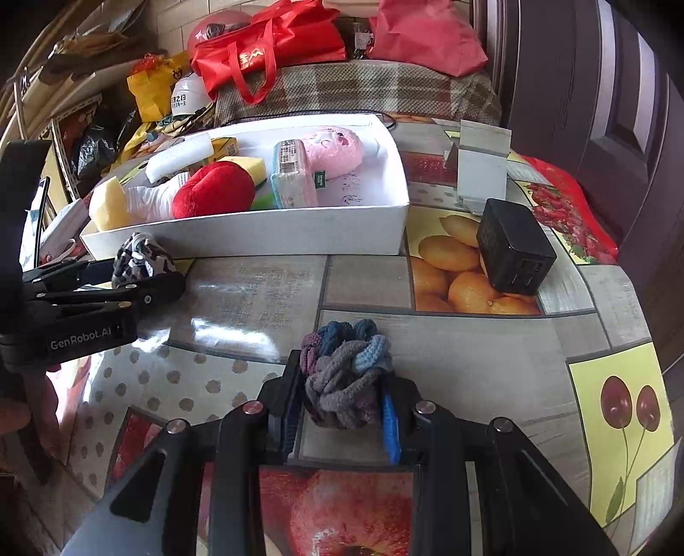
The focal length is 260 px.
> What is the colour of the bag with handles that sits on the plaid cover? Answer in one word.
Red
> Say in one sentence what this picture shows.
A black gripper holds a knotted rope ball over a table with a patterned cover, with a white box of assorted items behind it.
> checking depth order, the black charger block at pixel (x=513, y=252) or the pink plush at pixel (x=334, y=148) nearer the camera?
The black charger block.
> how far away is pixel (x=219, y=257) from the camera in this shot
0.182 meters.
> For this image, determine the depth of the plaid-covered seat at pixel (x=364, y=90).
0.489 meters.
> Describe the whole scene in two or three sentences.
A table with a fruit-patterned cover holds a shallow white box of soft toys and other small items, a black block-shaped object and a small white object. Two black grippers reach over the table, and the one in front holds a knotted ball of grey, blue and purple rope. Behind the table are a plaid-covered seat with red bags on it, a cluttered pile on the left and a dark panelled door on the right.
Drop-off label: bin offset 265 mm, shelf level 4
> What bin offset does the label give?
265 mm
